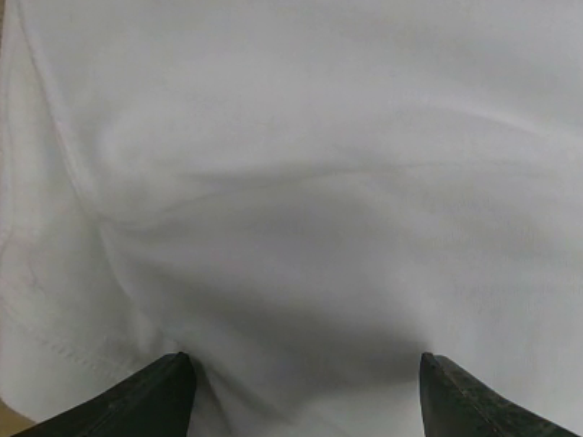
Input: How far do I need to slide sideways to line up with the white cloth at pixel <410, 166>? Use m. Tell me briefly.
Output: Looks like 0.026 m to the right.
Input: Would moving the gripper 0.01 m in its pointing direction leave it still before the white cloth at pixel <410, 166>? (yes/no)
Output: Yes.
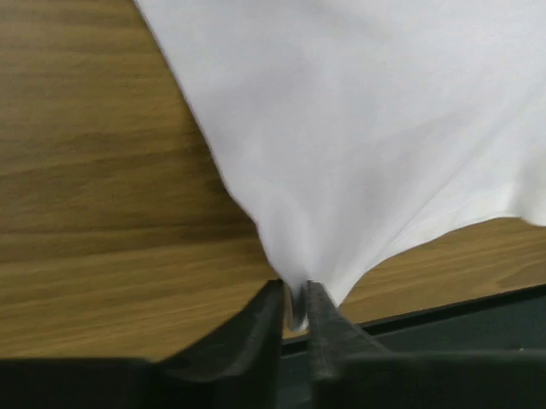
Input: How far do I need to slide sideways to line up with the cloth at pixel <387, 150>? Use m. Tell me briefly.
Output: Looks like 0.035 m to the right.
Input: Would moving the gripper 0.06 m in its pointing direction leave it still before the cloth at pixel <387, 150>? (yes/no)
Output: No.
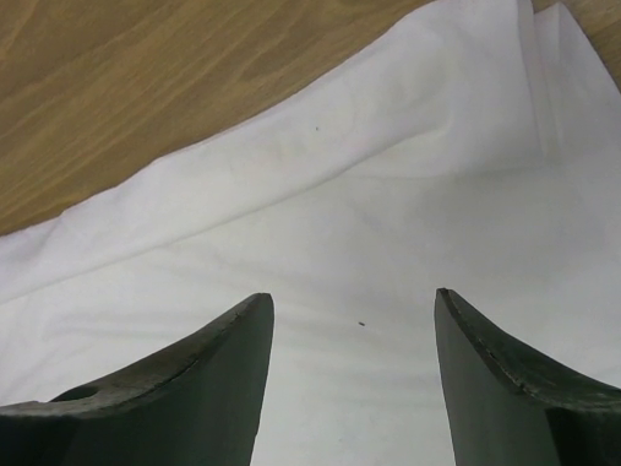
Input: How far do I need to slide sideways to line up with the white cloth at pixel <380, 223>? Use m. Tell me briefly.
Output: Looks like 0.010 m to the right.
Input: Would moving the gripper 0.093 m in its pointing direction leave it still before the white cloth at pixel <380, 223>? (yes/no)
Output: No.
